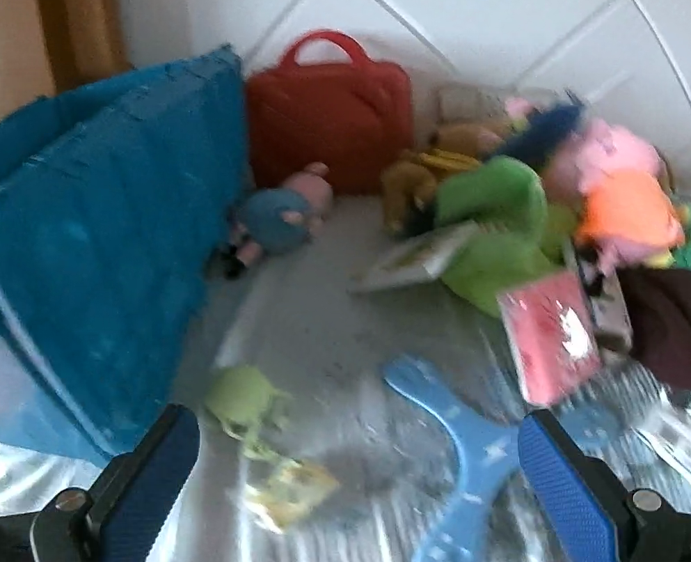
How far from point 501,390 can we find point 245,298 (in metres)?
0.34

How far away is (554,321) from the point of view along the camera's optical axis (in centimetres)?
36.6

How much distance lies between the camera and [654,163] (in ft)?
1.35

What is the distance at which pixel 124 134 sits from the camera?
0.29 m

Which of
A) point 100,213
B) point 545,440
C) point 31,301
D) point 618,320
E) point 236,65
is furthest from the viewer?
point 236,65

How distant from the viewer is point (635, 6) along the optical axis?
594mm

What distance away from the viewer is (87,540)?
0.196 feet

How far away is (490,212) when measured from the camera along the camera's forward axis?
486mm

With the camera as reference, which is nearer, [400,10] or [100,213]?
[100,213]

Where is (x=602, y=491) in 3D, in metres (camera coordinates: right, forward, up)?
(0.054, 0.069, -0.044)

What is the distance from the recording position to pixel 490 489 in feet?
1.07

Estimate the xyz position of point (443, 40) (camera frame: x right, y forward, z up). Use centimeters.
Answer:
(18.4, 70.7, 45.8)

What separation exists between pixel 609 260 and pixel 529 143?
19.4 centimetres

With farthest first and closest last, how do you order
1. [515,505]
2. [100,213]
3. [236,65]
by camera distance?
[236,65] → [515,505] → [100,213]

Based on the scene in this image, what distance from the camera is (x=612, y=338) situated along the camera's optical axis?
15.80 inches

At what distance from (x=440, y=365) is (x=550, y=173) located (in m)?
0.31

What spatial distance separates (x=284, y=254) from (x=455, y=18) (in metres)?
0.55

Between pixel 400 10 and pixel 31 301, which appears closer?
pixel 31 301

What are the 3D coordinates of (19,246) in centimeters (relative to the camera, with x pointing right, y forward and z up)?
(-18.0, 18.5, 2.0)

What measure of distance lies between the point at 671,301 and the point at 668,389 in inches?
4.03

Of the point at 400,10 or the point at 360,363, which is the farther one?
the point at 400,10

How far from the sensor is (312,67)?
25.88 inches

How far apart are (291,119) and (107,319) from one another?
0.50 metres
